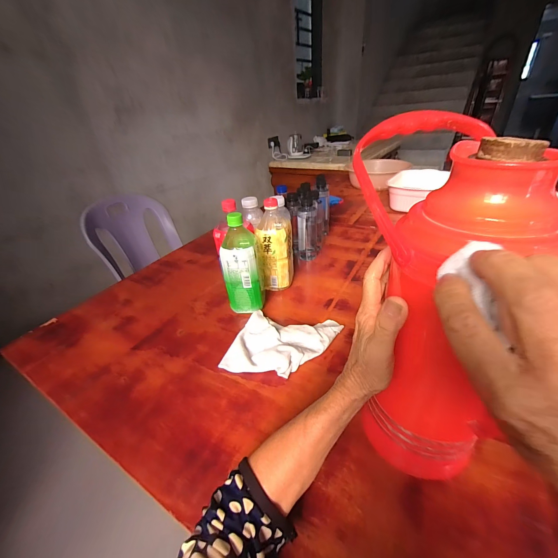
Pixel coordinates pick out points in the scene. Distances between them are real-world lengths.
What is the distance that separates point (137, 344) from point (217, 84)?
7.111 ft

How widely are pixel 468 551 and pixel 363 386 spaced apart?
0.20 metres

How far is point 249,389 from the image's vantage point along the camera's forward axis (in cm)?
43.8

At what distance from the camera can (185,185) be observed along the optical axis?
2.05 meters

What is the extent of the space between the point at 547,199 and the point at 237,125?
2.43 meters

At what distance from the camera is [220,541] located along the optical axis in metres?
0.23

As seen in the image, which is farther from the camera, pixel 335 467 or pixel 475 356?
pixel 335 467

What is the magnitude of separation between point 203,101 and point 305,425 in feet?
7.50

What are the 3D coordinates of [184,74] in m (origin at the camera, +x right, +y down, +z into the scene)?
(-0.637, -1.381, 1.786)

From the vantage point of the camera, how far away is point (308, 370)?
460 millimetres

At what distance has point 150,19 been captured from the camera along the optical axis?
1555mm

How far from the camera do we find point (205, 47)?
6.122 feet

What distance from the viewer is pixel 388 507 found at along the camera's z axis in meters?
0.30

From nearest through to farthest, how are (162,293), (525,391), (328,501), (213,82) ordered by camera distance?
(525,391), (328,501), (162,293), (213,82)

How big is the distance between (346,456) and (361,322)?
20.8 cm

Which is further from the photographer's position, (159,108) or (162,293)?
(159,108)

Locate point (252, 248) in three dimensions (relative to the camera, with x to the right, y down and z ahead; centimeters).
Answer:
(-5.2, -5.9, 52.1)

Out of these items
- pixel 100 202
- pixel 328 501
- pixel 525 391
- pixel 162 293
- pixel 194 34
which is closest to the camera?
pixel 525 391

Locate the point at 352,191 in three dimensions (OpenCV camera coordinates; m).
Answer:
(0.388, -0.462, 1.398)

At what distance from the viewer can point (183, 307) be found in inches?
25.39

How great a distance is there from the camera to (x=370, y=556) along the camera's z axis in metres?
0.27

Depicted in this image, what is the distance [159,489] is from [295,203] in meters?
0.68

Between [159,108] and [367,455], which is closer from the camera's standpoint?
[367,455]
